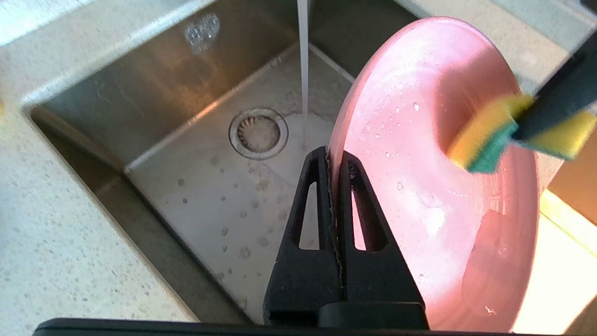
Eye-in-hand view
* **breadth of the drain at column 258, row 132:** 11.9 centimeters.
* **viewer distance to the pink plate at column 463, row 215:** 22.6 centimeters.
